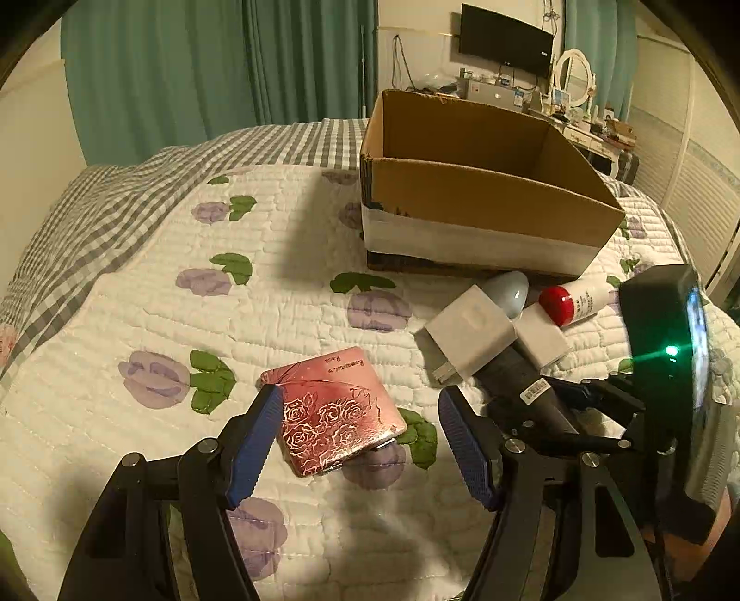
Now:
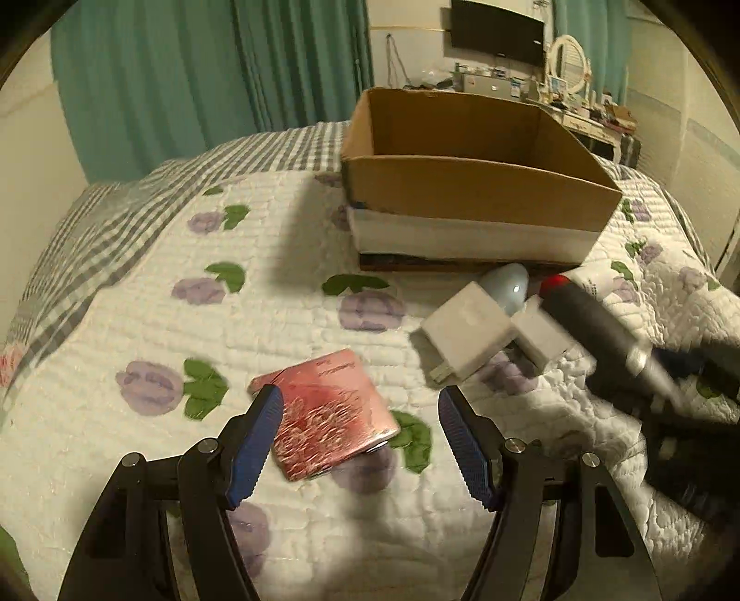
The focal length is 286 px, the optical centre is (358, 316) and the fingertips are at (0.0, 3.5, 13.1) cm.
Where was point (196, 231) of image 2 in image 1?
[201, 221]
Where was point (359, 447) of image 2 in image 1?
[368, 444]
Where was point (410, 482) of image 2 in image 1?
[417, 478]
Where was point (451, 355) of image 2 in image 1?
[454, 356]
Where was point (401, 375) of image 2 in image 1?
[407, 374]
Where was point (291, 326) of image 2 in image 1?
[299, 321]
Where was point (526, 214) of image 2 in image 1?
[530, 226]
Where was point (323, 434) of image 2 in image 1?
[333, 430]
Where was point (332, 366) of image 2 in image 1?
[342, 363]
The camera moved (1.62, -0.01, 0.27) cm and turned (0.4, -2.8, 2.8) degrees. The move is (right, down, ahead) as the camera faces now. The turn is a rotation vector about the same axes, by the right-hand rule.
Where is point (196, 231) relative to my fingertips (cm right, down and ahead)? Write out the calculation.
Match in image 1: (201, 221)
Lens distortion: large, but it mostly cancels out here
With the camera's turn undone = (201, 221) rotated by (-0.4, 2.8, -2.8) degrees = (215, 233)
Disparity in x = 215 − 196 = 19 px
Pixels from centre = 215 − 358 = -143 px
Depth = (focal length × move right − pixels from centre × move ahead) / disparity = (286 × 1.62 − (-143) × 0.27) / 19 = (463.32 − (-38.61)) / 19 = 501.93 / 19 = 26.4 cm
Right of the camera ≈ -17.5 cm
Down from the camera ≈ -9.2 cm
From the fingertips = (right, down, depth) − fingertips = (-17.5, -9.2, 26.4) − (0.0, 3.5, 13.1) = (-17.5, -12.7, 13.3) cm
If I closed now, would that point be between the fingertips? no
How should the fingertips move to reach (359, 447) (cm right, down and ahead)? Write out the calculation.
Match in image 1: (368, 444)
Lens distortion: too large to triangulate
Depth by eye ≈ 14.5 cm
Right of the camera ≈ 0.0 cm
Down from the camera ≈ 7.2 cm
From the fingertips = (right, down, depth) − fingertips = (0.0, 7.2, 14.5) − (0.0, 3.5, 13.1) = (0.0, 3.7, 1.4) cm
If I closed now, would that point be between the fingertips? no
